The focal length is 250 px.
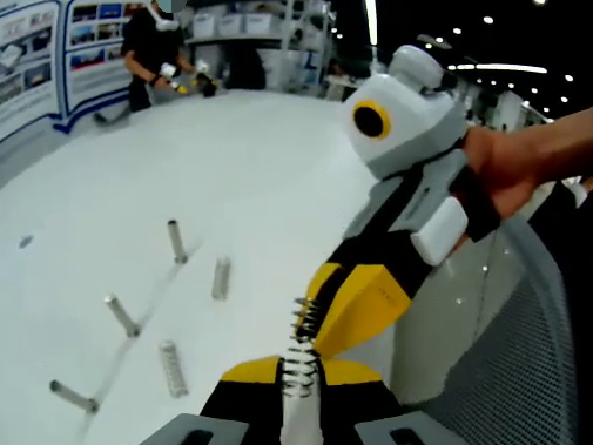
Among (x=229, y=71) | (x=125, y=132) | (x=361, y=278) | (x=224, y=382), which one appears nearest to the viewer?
(x=224, y=382)

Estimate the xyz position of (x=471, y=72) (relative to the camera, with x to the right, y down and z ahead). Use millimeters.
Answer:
(4181, -3725, 4083)

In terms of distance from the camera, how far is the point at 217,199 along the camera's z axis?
400 millimetres

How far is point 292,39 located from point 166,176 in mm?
2422

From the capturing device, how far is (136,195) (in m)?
0.39

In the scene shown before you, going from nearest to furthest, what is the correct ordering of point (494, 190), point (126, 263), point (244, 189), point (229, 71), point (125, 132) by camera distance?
point (494, 190)
point (126, 263)
point (244, 189)
point (125, 132)
point (229, 71)

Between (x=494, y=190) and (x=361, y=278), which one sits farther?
(x=494, y=190)

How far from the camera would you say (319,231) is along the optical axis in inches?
14.20

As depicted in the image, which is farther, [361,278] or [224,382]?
[361,278]

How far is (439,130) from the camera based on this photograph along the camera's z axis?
12.2 cm

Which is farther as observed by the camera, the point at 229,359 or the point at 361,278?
the point at 229,359

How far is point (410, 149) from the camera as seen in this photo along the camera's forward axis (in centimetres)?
14.1

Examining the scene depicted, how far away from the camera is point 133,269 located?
0.26m

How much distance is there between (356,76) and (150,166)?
5.67 m

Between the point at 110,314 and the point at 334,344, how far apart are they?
0.809ft

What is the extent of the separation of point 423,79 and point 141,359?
320mm

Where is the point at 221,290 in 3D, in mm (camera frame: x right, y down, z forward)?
(-80, 71, 248)

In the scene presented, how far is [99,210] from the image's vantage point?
0.34 metres

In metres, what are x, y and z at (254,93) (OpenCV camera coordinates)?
(-0.272, -0.850, 1.466)

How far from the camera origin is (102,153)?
55.3 cm

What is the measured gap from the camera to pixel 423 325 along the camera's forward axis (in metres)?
0.24

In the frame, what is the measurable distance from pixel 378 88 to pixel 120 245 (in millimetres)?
353

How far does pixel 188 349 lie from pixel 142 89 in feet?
4.71
